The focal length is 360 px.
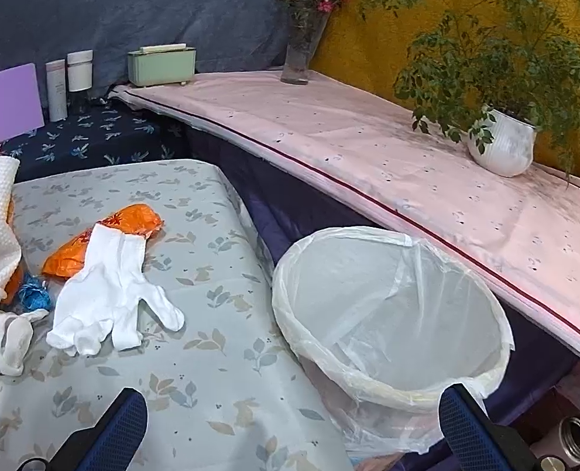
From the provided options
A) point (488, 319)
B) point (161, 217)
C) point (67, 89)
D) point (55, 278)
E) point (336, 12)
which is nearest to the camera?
point (55, 278)

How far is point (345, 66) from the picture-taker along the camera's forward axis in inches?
48.21

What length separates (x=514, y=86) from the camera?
66.9cm

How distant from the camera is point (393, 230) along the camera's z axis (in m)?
0.473

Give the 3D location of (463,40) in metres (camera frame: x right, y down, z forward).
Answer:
(0.440, -0.527, 0.771)

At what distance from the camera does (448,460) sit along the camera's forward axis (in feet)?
2.121

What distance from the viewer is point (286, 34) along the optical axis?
1258 mm

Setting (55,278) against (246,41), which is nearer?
(55,278)

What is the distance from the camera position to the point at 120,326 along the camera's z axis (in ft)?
0.847

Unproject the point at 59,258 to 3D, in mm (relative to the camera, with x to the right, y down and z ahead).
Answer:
(-231, 14, 312)

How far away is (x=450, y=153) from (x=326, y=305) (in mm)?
508

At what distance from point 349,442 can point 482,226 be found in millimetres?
349

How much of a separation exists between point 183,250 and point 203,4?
1.041 metres

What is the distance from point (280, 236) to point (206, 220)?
17.97 inches

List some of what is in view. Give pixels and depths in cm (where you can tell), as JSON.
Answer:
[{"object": "orange wrapper", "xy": [127, 223], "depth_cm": 36.9}, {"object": "leaf-patterned tabletop", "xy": [198, 343], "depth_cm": 27.8}, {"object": "bin", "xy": [409, 389]}]

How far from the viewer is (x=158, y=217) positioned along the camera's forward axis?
1.319 feet

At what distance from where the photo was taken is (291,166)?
56.8 cm

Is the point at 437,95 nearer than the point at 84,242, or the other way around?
the point at 84,242
